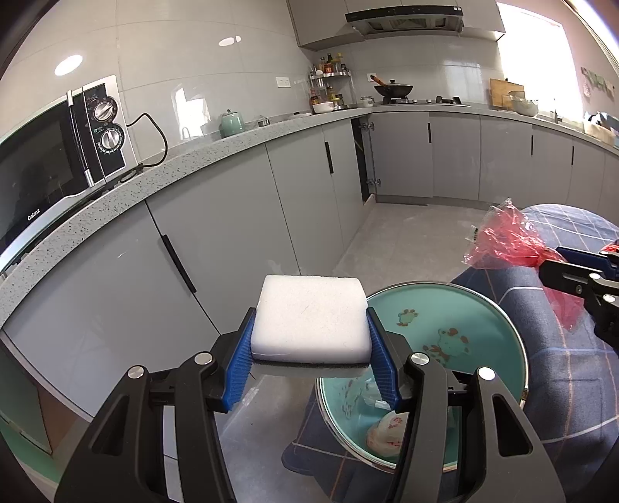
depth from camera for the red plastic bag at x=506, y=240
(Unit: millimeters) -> 128 millimeters
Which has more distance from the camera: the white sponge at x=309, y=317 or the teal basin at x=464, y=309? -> The teal basin
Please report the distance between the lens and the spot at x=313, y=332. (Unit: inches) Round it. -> 4 inches
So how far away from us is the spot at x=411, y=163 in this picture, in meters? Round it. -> 1.56 meters
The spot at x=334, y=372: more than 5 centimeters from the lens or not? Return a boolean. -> True
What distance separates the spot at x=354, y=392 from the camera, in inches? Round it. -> 12 inches
